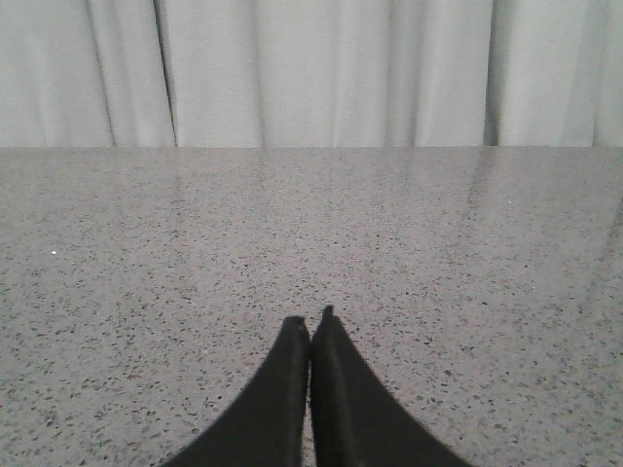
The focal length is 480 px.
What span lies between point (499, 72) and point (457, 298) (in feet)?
1.40

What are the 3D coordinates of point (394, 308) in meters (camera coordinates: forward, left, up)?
(0.286, -0.049, -0.056)

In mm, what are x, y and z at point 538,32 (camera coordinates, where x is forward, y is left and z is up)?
(585, -273, 219)

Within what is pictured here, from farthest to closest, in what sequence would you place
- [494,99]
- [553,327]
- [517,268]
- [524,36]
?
[494,99]
[524,36]
[517,268]
[553,327]

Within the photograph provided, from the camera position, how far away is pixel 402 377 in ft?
0.76

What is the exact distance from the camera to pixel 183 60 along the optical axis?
539mm

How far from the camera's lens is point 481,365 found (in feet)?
0.80

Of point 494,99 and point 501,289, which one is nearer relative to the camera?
point 501,289

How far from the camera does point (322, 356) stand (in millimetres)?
94

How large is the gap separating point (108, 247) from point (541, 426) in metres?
0.29

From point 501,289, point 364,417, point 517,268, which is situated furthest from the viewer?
point 517,268

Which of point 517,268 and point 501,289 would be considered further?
point 517,268

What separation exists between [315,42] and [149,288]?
0.38 metres

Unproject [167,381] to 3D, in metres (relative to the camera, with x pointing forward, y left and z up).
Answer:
(0.226, 0.067, -0.078)

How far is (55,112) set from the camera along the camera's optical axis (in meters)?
0.55

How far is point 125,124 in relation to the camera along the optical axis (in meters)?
0.57

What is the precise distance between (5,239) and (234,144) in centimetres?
29.1

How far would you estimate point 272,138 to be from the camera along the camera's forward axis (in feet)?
2.04

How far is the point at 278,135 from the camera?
0.62m

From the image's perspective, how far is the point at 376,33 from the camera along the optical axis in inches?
21.85

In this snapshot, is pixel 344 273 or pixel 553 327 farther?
pixel 344 273

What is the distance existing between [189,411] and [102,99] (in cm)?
44.8

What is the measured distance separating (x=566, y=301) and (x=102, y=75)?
51.2cm
